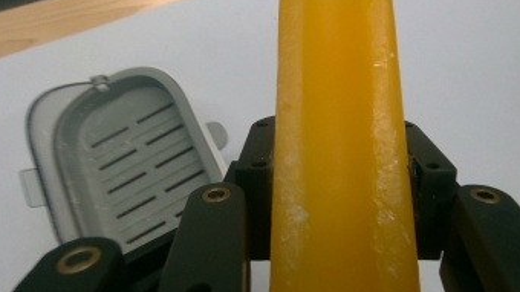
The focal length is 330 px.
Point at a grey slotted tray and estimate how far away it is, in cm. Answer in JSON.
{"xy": [130, 152], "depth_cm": 19.8}
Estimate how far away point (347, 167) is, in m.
0.078
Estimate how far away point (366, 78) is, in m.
0.086
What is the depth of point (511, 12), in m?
0.344
